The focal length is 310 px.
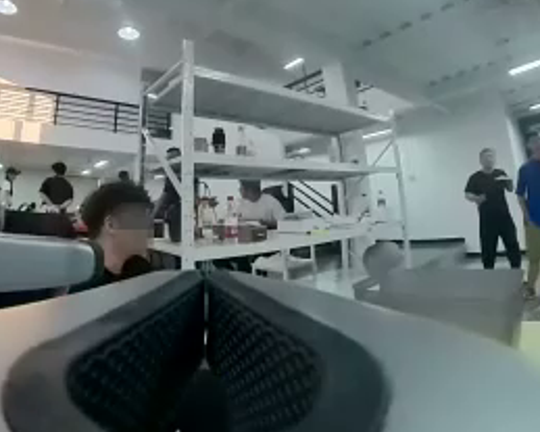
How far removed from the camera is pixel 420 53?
3.611 meters

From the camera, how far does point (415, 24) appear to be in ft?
9.317

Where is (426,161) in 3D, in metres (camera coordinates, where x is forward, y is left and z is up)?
(6.284, -3.259, 0.968)

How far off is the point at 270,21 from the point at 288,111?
1.057 m

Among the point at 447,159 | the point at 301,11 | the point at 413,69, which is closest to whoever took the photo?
the point at 301,11

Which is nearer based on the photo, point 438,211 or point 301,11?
point 301,11

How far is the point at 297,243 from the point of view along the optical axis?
1.797 metres

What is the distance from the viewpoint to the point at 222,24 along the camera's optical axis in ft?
7.416

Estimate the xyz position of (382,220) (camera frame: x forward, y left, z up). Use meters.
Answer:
(2.531, -0.890, -0.056)

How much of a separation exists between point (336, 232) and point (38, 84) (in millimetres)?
7665

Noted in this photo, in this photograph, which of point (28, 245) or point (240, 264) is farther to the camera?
point (240, 264)

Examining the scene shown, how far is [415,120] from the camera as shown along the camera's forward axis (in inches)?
246.94

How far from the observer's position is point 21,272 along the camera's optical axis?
0.148 metres

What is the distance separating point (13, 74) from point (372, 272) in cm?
823.3

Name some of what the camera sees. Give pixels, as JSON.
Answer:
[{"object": "basket", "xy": [449, 305]}]

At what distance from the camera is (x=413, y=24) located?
9.390 feet

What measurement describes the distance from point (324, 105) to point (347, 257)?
160.5 cm

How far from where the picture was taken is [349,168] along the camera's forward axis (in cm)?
221.4
